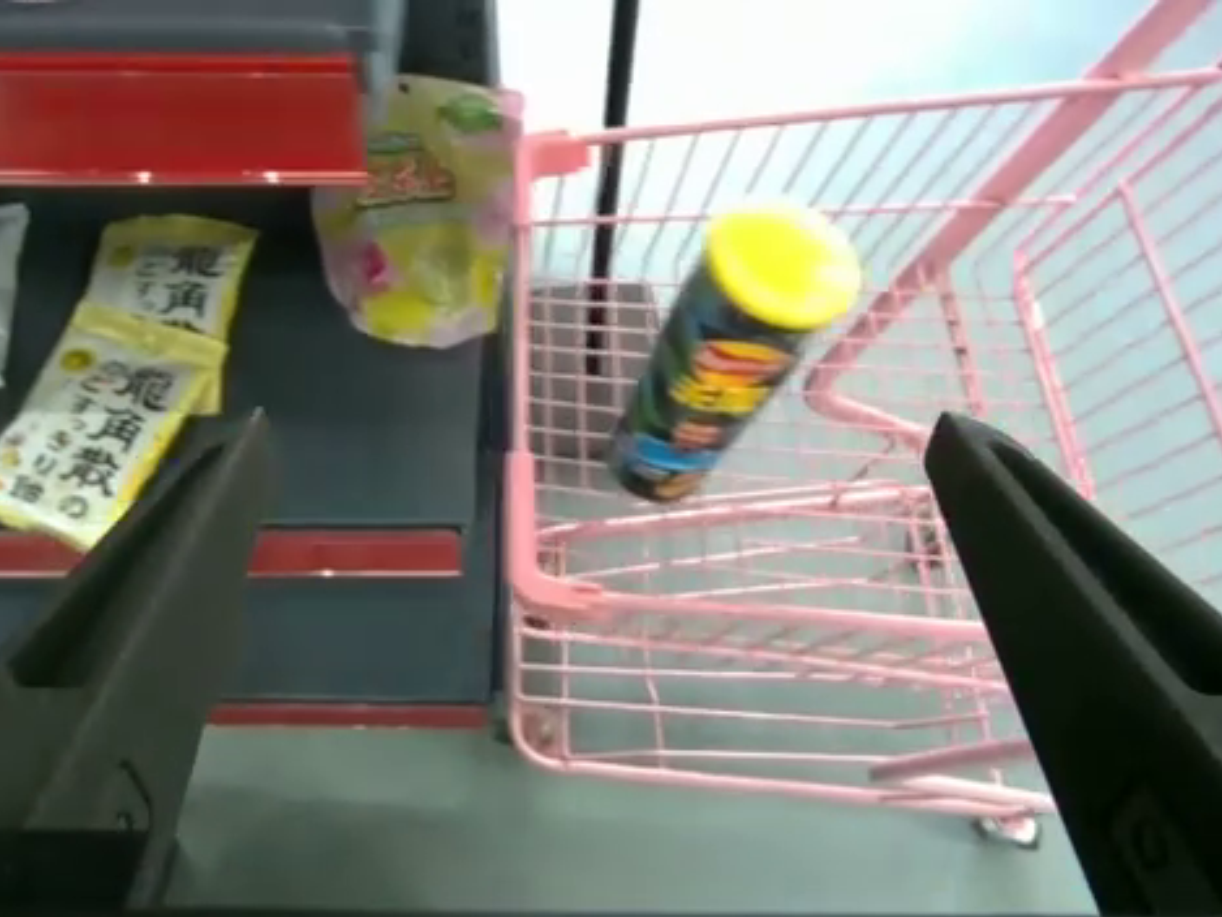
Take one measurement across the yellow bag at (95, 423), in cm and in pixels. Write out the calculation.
Real size ≈ 18.9 cm
Edge pixels: (28, 530), (158, 323)
Size in the image = √((158 - 28)² + (530 - 323)²) = 244 px
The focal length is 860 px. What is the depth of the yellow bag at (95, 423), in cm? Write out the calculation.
Distance from the camera = focal length × real size / size in the image = 860 × 18.9 / 244 = 66.6 cm
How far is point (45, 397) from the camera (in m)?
0.663
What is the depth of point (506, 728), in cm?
100.9
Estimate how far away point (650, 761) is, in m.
1.032
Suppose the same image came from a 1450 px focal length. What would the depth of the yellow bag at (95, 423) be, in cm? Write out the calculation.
Distance from the camera = focal length × real size / size in the image = 1450 × 18.9 / 244 = 112.3 cm
